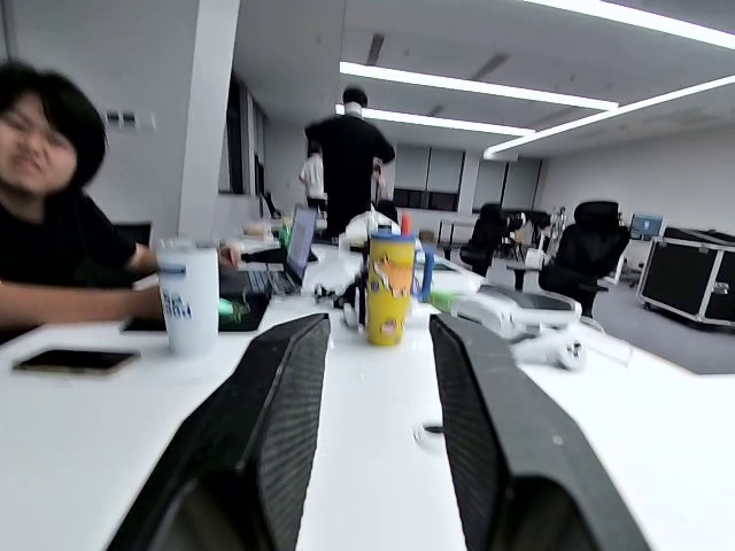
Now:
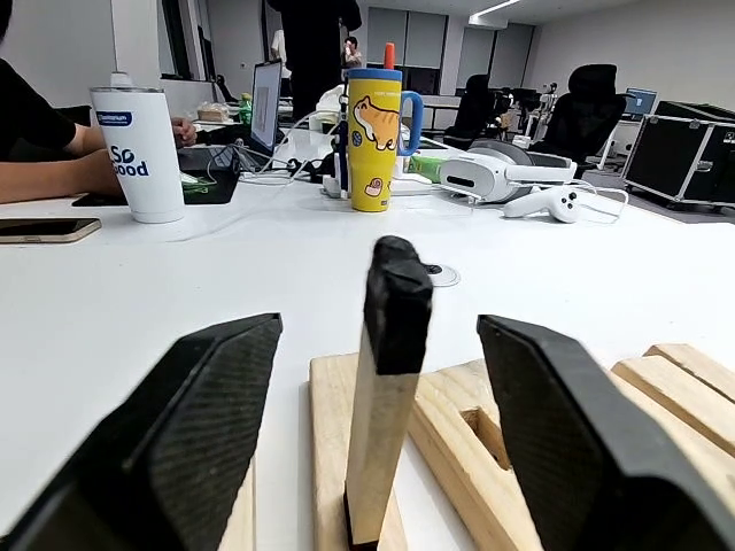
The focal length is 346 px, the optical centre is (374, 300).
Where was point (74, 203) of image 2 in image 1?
[121, 329]
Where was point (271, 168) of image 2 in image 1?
[300, 293]
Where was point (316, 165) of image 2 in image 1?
[339, 294]
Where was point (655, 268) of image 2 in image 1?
[661, 435]
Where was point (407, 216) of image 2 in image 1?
[417, 353]
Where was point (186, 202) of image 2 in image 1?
[219, 331]
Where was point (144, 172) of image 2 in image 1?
[188, 313]
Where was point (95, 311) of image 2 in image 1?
[120, 464]
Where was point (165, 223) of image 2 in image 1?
[197, 355]
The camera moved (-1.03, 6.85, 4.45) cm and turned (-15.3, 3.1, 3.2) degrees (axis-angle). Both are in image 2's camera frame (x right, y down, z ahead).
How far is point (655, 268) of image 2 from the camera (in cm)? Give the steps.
In image 1: (661, 435)
Lens distortion: small
Without the rotation = (661, 435) rotated by (15.3, -3.1, -3.2) degrees = (620, 319)
Parallax in y = 319 - 268 = 51 px
Pixels from centre = 319 - 300 = 19 px
Depth = (focal length · move down - pixels from centre · move ahead) / parallax = (346 · 6.85 - 19 · 4.45) / 51 = (2370.1 - 84.55) / 51 = 2285.55 / 51 = 44.8 cm
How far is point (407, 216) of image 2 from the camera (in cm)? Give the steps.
In image 1: (417, 353)
Lens distortion: small
Without the rotation = (417, 353) rotated by (15.3, -3.1, -3.2) degrees = (398, 258)
Parallax in y = 258 - 216 = 42 px
Pixels from centre = 258 - 300 = -42 px
Depth = (focal length · move down - pixels from centre · move ahead) / parallax = (346 · 6.85 - (-42) · 4.45) / 42 = (2370.1 - (-186.9)) / 42 = 2557 / 42 = 60.9 cm
